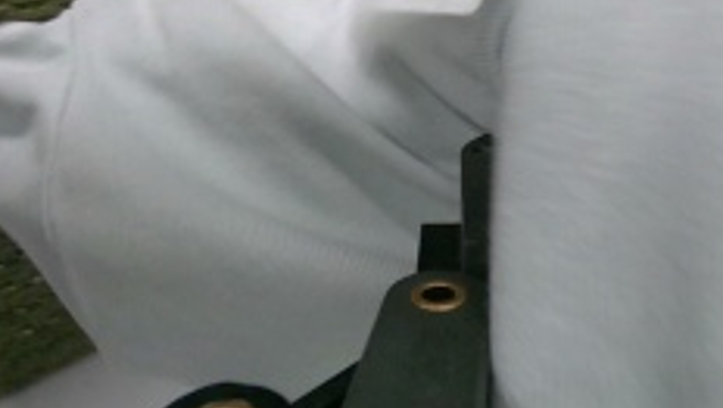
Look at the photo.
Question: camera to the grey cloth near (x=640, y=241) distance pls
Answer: About 65 millimetres

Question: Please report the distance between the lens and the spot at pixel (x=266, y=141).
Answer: About 166 millimetres

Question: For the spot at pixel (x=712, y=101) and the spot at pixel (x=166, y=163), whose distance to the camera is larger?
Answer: The spot at pixel (x=166, y=163)

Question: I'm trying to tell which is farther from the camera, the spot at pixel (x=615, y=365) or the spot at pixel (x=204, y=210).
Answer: The spot at pixel (x=204, y=210)

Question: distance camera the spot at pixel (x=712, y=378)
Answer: About 60 millimetres

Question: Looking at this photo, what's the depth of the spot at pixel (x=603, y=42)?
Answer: About 67 millimetres

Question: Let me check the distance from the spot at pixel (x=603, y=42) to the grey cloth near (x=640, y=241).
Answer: About 21 millimetres

